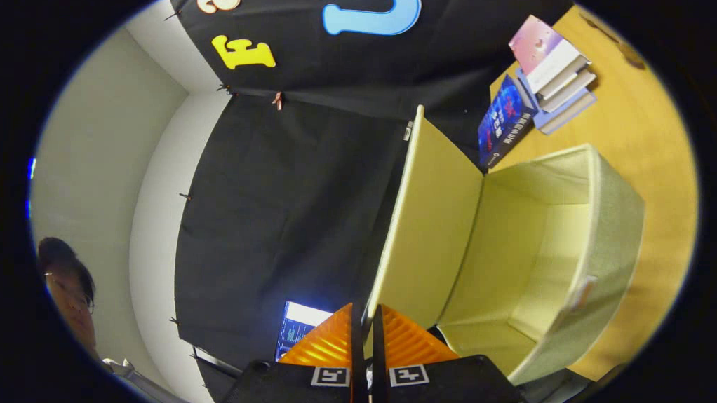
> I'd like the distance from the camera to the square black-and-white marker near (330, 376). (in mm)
58
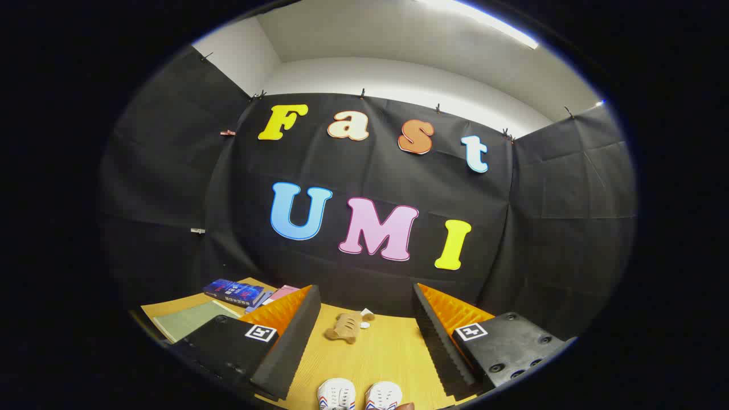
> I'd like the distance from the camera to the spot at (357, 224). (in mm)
906
